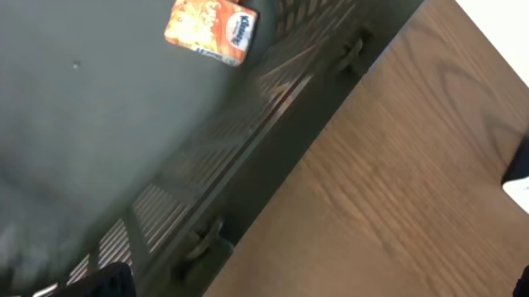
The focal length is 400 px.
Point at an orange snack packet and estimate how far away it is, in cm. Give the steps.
Location: (211, 23)
Endpoints: (171, 11), (250, 40)
Span in the image = √((250 − 171)² + (40 − 11)²) = 84 px
Actual span ≈ 7.3 cm
Distance = focal length × actual span / span in the image = 400 × 7.3 / 84 = 34.8 cm
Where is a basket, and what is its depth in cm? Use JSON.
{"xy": [102, 138], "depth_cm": 35.1}
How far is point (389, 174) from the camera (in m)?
0.508
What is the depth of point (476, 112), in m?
0.579
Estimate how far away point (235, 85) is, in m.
0.395
